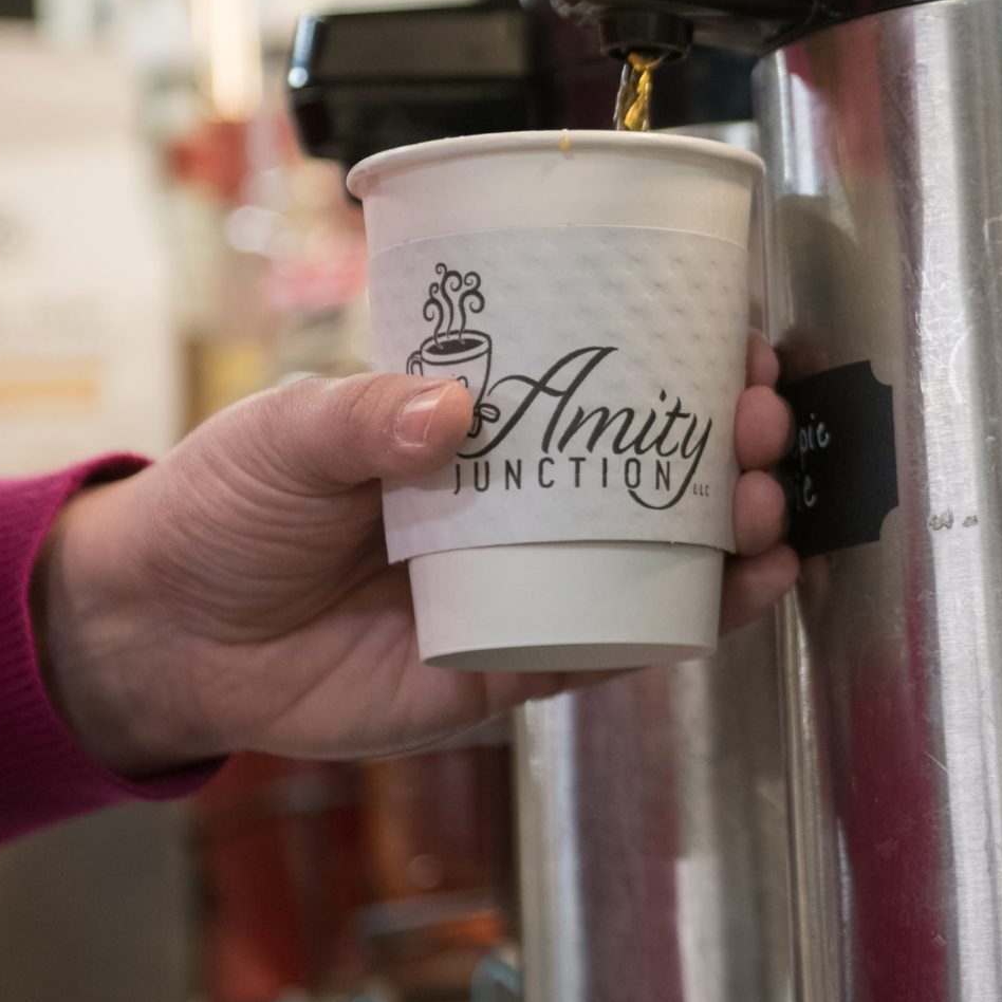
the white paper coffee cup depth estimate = 94.2 centimeters.
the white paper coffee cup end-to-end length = 12.2 centimeters.
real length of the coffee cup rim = 9.4 centimeters.
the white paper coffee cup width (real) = 8.2 centimeters.
